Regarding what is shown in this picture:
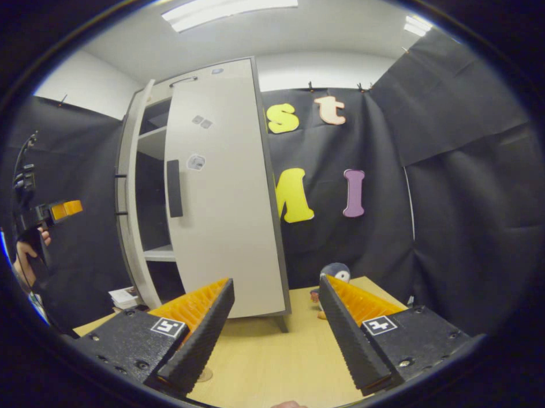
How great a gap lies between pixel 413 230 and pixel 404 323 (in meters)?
1.156

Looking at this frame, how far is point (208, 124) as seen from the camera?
42.0 cm

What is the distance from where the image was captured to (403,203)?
889mm

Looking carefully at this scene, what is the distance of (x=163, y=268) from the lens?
0.630 meters

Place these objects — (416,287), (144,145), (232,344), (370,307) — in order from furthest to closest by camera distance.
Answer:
1. (416,287)
2. (144,145)
3. (232,344)
4. (370,307)

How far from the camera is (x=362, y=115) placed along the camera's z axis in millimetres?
920

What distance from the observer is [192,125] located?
417 mm

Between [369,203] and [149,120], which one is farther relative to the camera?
[369,203]

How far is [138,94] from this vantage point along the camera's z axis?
0.444 meters

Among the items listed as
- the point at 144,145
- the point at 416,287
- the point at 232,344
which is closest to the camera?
the point at 232,344

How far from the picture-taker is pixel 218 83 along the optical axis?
1.455ft

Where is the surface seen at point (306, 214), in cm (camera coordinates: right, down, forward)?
(17.1, 5.8, 92.6)

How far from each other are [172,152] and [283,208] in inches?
24.90

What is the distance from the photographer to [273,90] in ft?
3.313

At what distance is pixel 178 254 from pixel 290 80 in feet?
4.339

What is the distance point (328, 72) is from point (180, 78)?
1.090 meters

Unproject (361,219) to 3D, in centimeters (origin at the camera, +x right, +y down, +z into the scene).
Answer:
(48.9, 9.4, 93.7)

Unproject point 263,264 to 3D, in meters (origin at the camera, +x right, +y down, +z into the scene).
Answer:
(-0.021, 0.161, 0.411)

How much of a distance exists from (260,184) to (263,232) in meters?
0.124

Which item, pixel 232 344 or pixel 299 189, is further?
pixel 299 189

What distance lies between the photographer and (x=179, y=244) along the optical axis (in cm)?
38.9

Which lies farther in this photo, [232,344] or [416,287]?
[416,287]

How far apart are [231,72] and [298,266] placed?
3.488 feet
